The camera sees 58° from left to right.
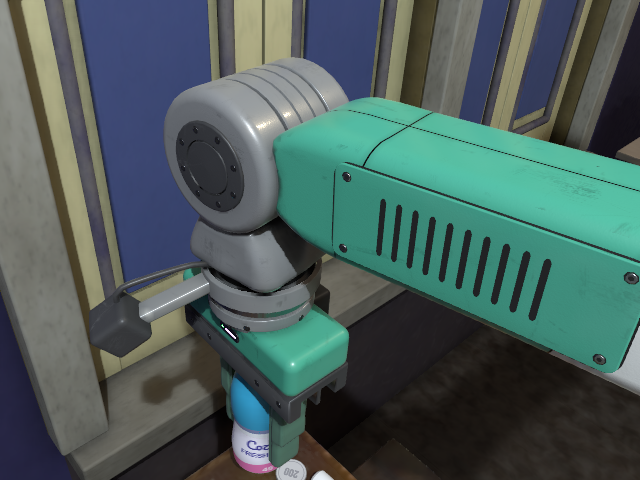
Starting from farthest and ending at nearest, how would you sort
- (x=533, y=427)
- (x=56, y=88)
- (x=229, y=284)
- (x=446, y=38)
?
1. (x=533, y=427)
2. (x=446, y=38)
3. (x=56, y=88)
4. (x=229, y=284)

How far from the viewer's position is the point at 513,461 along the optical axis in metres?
1.268

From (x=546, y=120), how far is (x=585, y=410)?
0.706 metres

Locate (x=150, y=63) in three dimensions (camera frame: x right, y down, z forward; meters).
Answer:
(-0.176, -0.183, 0.597)

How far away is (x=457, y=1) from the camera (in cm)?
79.8

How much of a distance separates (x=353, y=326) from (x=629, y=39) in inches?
39.71

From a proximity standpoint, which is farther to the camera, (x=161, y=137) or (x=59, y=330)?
(x=161, y=137)

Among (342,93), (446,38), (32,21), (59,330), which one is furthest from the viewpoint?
(446,38)

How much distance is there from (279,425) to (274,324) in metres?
0.088

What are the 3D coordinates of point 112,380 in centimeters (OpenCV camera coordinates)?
(-27.3, 18.5, 75.6)

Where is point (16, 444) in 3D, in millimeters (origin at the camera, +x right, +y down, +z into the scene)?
(-345, 232, 654)

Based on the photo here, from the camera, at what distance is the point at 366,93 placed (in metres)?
0.863

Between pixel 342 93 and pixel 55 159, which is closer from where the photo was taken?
pixel 342 93

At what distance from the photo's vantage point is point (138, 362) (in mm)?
784

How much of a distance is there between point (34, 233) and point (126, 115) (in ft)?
0.541

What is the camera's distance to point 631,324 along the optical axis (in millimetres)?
178

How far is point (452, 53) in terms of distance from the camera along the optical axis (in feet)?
2.743

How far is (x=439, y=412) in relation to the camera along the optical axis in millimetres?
1366

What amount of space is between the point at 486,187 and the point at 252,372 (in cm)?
20.1

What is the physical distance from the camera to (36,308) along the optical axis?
21.46 inches

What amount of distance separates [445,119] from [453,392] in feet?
4.211

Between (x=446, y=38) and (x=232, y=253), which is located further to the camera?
(x=446, y=38)

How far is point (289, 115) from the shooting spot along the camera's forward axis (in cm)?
25.8
